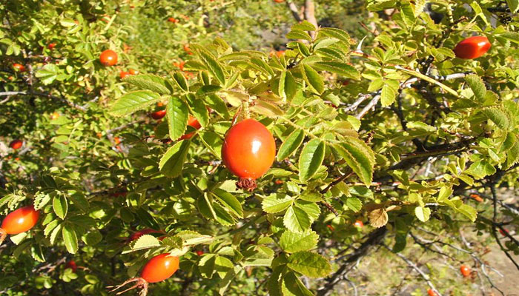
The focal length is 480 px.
### How much more distant than the green leaf at <133, 102> is the spot at pixel <377, 69>? Answer in a sentence.
Subtracting the depth of the green leaf at <133, 102> from that of the spot at pixel <377, 69> gives 6.5 cm.

### How much more distant than the spot at pixel <239, 155> is the spot at pixel <73, 224>? Answer in a sentence.
Subtracting the depth of the spot at pixel <239, 155> from that of the spot at pixel <73, 224> gives 6.9 cm.

### Range to the large red fruit at <248, 152>? Answer in a sentence.
The z-distance from the camera to the large red fruit at <248, 152> is 15.3 cm.

### Can you tell if the spot at pixel <235, 155> is more than 12 cm away from the camera?
yes

### How far is it from the green leaf at <133, 102> over to the large red fruit at <248, 152>? Answer in a sentence.
Between the green leaf at <133, 102> and the large red fruit at <248, 152>, the distance is 4.2 cm.

### How far is the spot at pixel <235, 155> from the spot at pixel <377, 69>? Answer in a sentence.
The distance from the spot at pixel <235, 155> to the spot at pixel <377, 69> is 10.0 cm.

